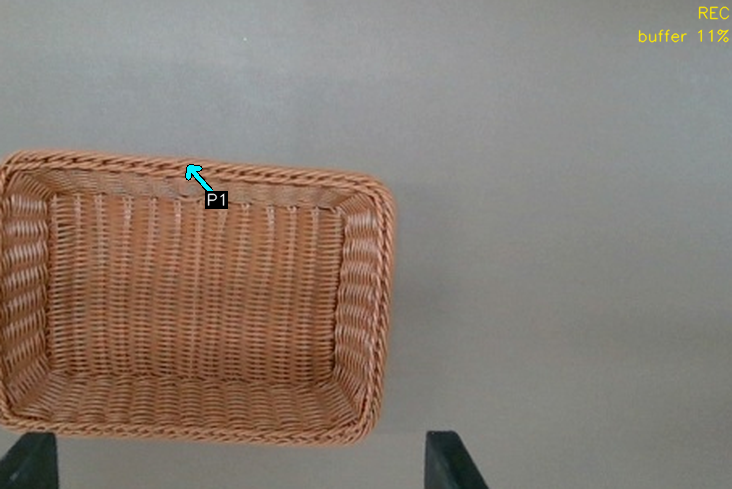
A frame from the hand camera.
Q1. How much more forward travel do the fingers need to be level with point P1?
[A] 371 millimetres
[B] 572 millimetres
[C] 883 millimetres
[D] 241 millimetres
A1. [A]

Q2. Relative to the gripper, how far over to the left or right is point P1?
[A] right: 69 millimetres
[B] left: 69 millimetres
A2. [B]

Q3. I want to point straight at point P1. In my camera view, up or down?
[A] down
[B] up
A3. [B]

